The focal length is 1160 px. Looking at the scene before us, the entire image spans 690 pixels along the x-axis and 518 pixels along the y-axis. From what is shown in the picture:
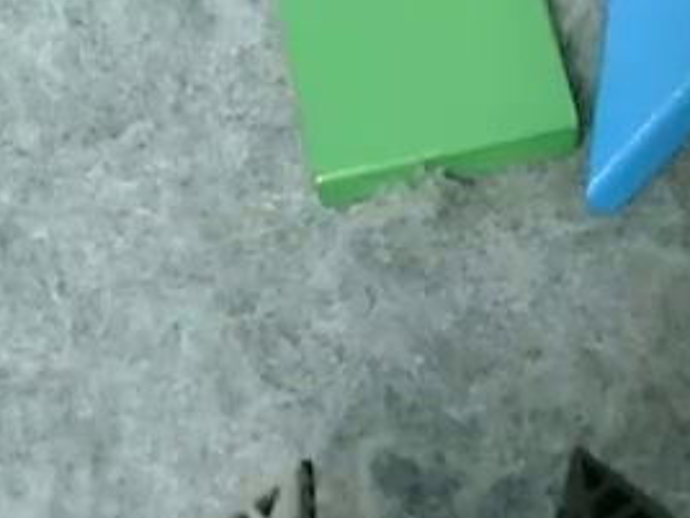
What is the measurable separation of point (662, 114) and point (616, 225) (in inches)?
0.64

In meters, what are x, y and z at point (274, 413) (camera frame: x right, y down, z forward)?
(-0.010, 0.021, 0.156)

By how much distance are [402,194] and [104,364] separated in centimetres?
4.7

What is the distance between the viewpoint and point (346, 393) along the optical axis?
15.5 cm

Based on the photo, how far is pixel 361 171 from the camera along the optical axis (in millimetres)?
153

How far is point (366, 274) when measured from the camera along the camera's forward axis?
159mm

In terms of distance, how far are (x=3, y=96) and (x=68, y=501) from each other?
60mm

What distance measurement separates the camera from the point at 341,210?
0.533 ft

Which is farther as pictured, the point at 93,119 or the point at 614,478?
the point at 93,119

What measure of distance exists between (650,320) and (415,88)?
0.043 meters

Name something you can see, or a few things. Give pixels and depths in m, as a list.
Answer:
- green square [423, 47]: 0.157 m

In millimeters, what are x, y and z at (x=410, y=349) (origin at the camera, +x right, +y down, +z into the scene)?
(9, 12, 155)

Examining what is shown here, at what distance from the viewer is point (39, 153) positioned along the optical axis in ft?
0.568

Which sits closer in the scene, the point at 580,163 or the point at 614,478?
the point at 614,478

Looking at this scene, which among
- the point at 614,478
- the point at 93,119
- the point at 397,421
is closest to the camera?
the point at 614,478

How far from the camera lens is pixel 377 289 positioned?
0.158 m

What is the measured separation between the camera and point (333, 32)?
16.0 centimetres

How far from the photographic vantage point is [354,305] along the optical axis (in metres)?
0.158
